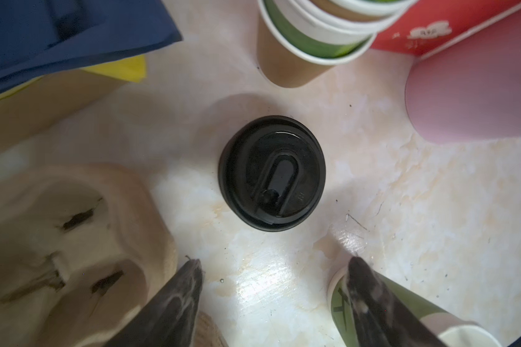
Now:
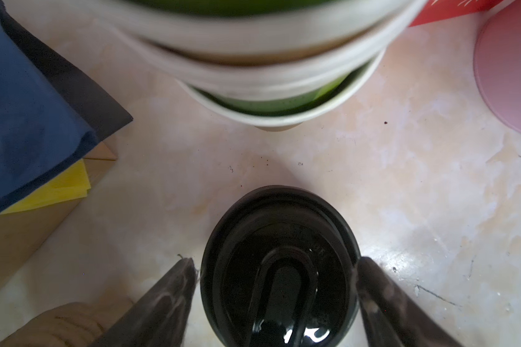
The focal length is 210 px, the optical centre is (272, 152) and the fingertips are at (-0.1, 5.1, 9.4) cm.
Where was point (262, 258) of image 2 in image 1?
[272, 152]
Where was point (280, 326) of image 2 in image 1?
[277, 193]
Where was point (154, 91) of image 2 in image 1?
[192, 27]
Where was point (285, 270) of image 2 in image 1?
[284, 162]
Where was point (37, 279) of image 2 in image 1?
[42, 153]
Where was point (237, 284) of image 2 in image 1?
[254, 163]
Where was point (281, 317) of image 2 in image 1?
[278, 187]
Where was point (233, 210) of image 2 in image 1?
[249, 126]
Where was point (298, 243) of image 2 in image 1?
[294, 149]
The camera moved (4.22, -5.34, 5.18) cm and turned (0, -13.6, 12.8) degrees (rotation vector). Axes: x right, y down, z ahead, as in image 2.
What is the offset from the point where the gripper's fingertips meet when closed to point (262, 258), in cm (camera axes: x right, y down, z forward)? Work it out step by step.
In image 1: (272, 152)
Lens distortion: small
Corrected for the turn = (272, 152) rotated by (0, 13.6, -12.8) degrees = (322, 146)
Disparity in y = 146 - 258 = -112 px
Pixels from centre = 146 - 152 = -6 px
Depth = (focal length · move down - pixels from centre · move ahead) / disparity = (210 · (-5.34) - (-6) · 5.18) / (-112) = (-1121.4 - (-31.08)) / (-112) = -1090.32 / (-112) = 9.7 cm
Right of the camera ≈ -0.4 cm
Down from the camera ≈ 4.6 cm
Offset = (right, down, depth) - fingertips = (-0.4, 4.6, 9.7) - (-0.1, 5.1, 9.4) = (-0.3, -0.5, 0.3) cm
If I closed now, would that point be between the fingertips? maybe
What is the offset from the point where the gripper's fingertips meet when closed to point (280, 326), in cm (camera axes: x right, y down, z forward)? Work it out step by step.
In image 1: (277, 193)
Lens distortion: small
Corrected for the turn = (277, 193) rotated by (0, 13.6, -12.8) degrees = (337, 187)
Disparity in y = 187 - 326 = -139 px
Pixels from centre = 187 - 152 = 35 px
Depth = (focal length · move down - pixels from centre · move ahead) / disparity = (210 · (-5.34) - 35 · 5.18) / (-139) = (-1121.4 - 181.3) / (-139) = -1302.7 / (-139) = 9.4 cm
Right of the camera ≈ 0.4 cm
Down from the camera ≈ 7.3 cm
Offset = (right, down, depth) - fingertips = (0.4, 7.3, 9.4) - (-0.1, 5.1, 9.4) = (0.5, 2.2, 0.0) cm
If I closed now, would that point be between the fingertips? no
